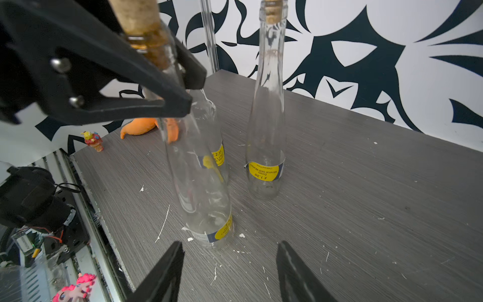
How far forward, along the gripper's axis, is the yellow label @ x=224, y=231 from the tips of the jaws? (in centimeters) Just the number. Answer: 11
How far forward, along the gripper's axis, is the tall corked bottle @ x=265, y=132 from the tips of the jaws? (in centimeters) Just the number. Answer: 17
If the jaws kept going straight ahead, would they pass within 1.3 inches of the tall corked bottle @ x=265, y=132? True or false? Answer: False.
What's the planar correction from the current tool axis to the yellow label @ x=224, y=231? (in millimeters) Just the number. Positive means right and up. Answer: (-14, -120)
